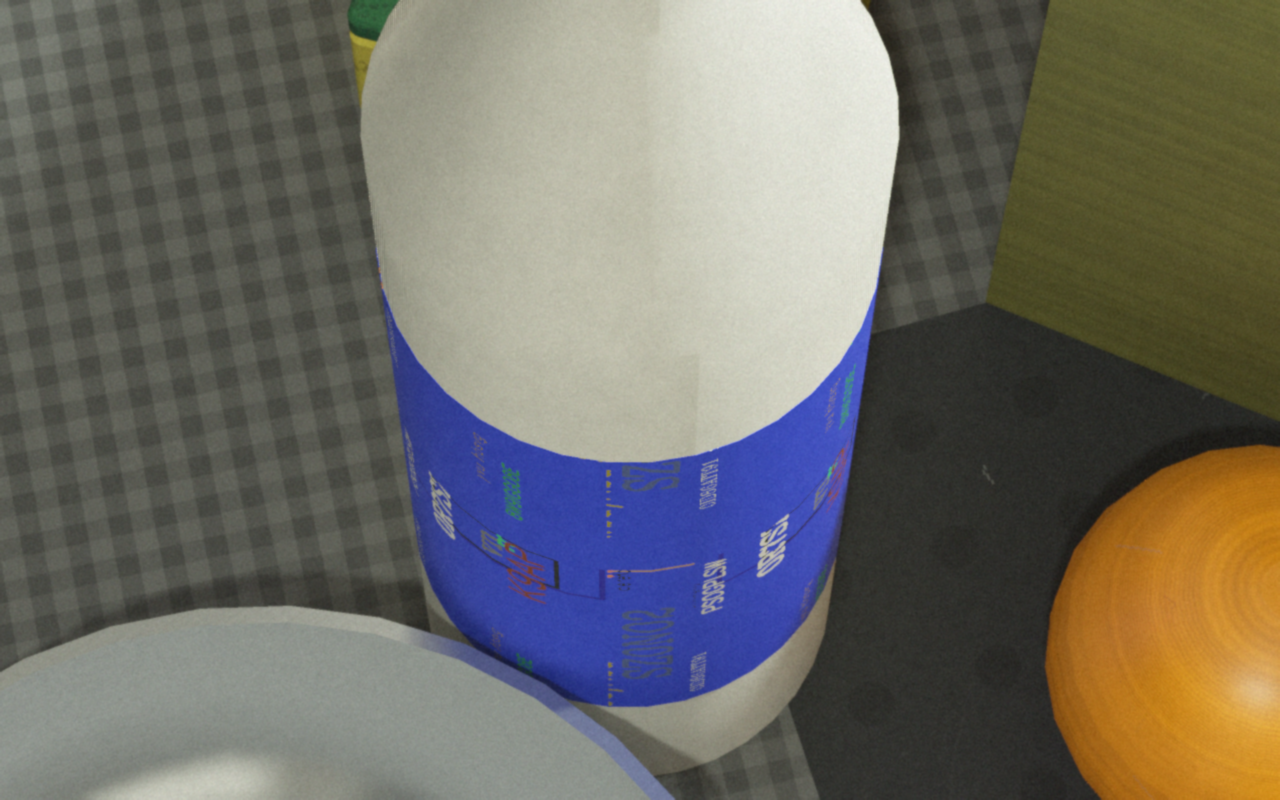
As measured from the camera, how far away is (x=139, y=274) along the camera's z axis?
2.327ft

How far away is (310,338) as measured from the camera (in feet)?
2.310

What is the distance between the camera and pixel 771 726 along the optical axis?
0.673 meters

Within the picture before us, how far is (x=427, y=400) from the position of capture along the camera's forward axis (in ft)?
1.797

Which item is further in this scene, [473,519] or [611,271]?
[473,519]

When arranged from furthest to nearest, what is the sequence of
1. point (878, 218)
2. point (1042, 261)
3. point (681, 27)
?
point (1042, 261)
point (878, 218)
point (681, 27)

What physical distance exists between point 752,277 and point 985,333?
218 mm

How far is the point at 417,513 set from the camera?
0.616m

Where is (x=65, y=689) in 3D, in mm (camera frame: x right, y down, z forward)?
(-99, 50, 626)

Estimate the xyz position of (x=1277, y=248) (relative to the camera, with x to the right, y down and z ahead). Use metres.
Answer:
(0.112, -0.027, 0.640)

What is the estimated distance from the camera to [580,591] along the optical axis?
0.582 m

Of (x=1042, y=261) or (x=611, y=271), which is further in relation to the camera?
(x=1042, y=261)

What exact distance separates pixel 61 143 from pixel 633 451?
232 mm

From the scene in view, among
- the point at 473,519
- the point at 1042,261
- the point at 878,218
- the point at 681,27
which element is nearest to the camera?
the point at 681,27

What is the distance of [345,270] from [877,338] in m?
0.104

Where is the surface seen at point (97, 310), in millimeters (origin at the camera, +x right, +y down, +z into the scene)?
(-105, -17, 706)

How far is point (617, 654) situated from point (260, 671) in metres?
0.068

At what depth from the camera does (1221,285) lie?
2.167 feet

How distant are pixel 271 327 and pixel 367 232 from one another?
0.090 feet

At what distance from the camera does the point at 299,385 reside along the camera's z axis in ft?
2.297

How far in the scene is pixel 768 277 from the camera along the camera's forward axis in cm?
49.5

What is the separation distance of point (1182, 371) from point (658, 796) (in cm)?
15.1

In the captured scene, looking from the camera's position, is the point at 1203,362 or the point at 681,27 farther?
the point at 1203,362
